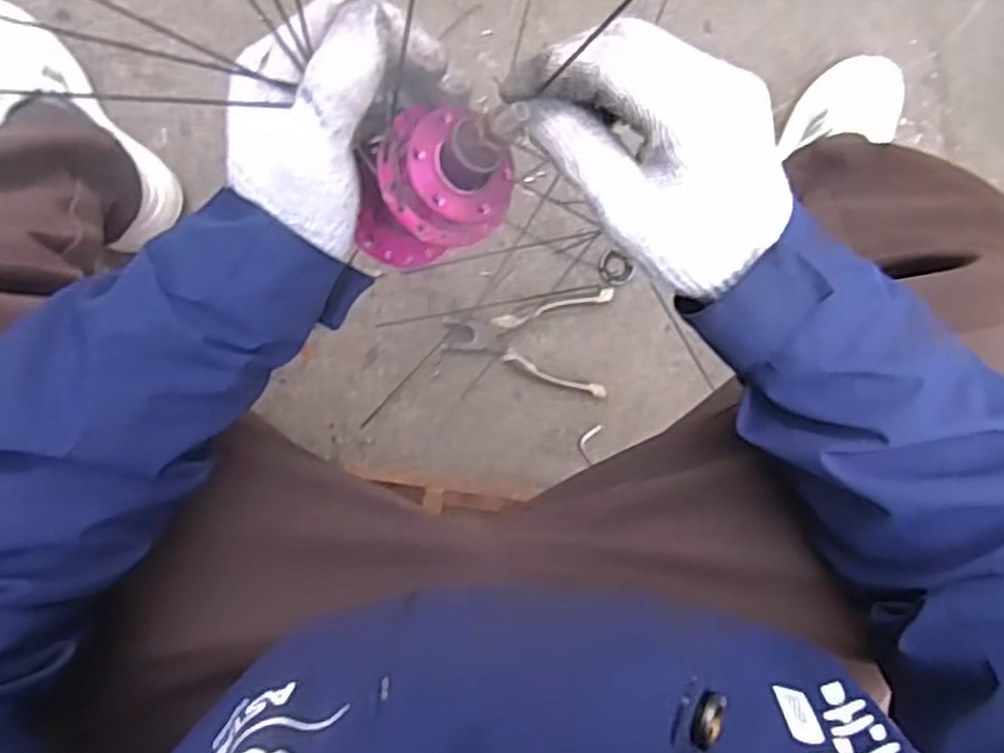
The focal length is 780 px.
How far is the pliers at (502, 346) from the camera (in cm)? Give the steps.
Edges: (444, 348), (615, 288)
Physical size across the view ≈ 19.9 cm
Apparent size = √((615 − 444)² + (348 − 288)²) = 181 px
Depth = focal length × physical size / apparent size = 780 × 19.9 / 181 = 85.8 cm
